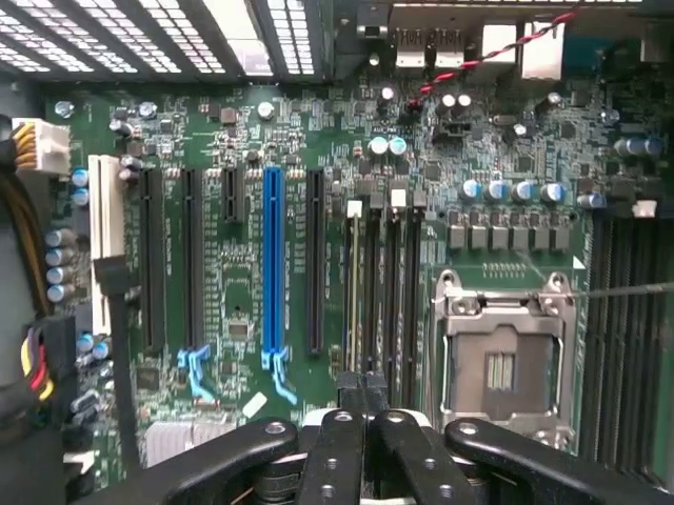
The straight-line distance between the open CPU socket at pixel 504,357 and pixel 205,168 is 177 millimeters.
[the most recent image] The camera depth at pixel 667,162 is 205 millimeters.
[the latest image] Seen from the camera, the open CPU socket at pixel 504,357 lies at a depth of 209 millimeters.
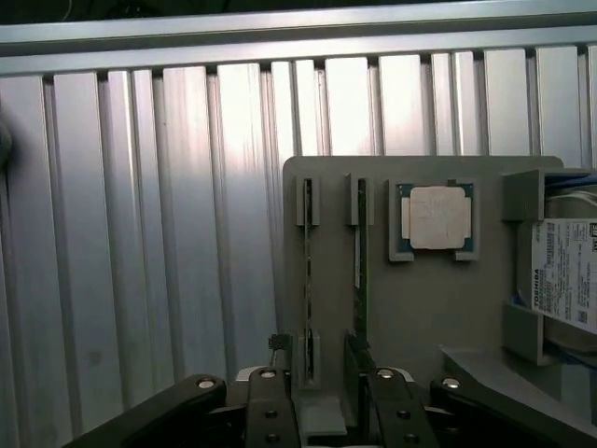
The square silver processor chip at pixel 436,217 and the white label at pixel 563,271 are 79 millimeters apart.
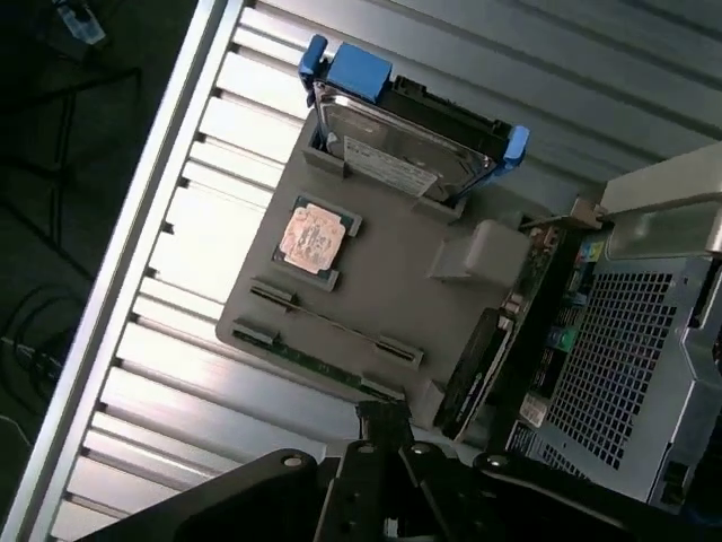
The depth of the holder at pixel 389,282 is 355 millimeters.
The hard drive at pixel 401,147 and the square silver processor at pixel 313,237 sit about 123 millimeters from each other.
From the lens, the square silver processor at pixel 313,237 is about 342 millimeters away.
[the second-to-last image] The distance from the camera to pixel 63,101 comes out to 262 millimeters.
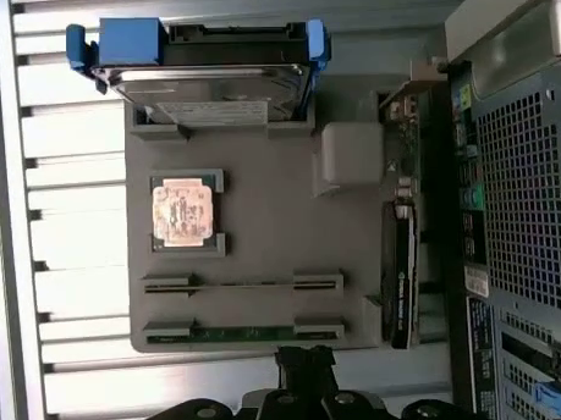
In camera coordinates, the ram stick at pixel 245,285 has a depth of 349 millimeters.
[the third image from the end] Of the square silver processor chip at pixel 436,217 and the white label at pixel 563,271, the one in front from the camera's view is the white label.
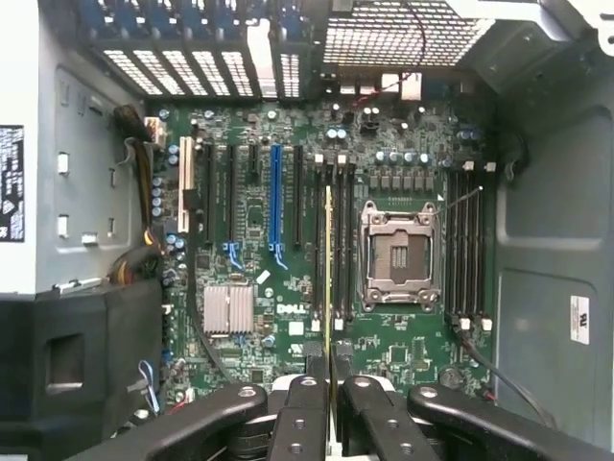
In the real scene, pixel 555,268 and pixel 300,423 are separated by 265 millimeters, point to point.
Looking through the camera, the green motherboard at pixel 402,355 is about 352 millimeters away.
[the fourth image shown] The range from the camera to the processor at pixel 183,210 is 343 millimeters.
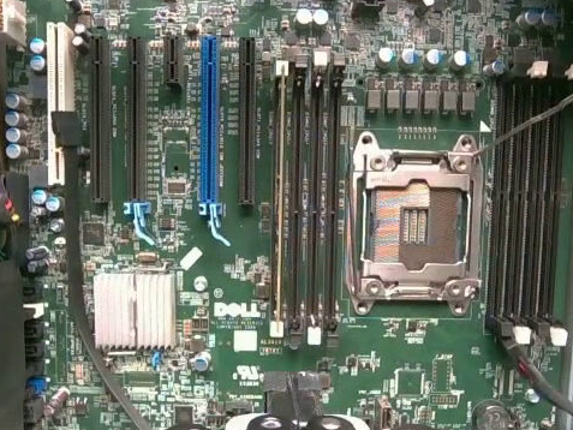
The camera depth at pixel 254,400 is 267 millimeters.
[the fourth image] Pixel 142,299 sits 355 millimeters from the camera.
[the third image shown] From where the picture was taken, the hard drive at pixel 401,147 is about 241 millimeters away.
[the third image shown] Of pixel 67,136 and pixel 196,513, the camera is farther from pixel 67,136.
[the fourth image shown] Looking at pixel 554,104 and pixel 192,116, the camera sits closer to pixel 554,104.
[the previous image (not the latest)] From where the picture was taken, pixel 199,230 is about 349 millimeters away.
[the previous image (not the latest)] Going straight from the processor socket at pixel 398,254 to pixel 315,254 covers 77 millimeters.
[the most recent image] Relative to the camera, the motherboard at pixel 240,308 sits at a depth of 267 millimeters.
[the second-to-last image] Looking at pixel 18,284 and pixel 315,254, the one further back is pixel 315,254.
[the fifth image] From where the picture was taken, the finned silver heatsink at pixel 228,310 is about 343 millimeters away.
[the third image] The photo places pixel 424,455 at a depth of 105 millimeters.
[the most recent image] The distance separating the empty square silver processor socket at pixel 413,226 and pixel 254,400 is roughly 135 millimeters.
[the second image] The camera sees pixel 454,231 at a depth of 250 millimeters.
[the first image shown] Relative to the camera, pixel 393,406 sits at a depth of 209 millimeters.
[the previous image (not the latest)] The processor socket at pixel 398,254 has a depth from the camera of 349 millimeters.
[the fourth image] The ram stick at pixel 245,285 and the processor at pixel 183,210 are 69 millimeters apart.
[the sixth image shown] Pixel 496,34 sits 272 millimeters from the camera.
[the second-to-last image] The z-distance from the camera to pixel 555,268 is 274 millimeters.
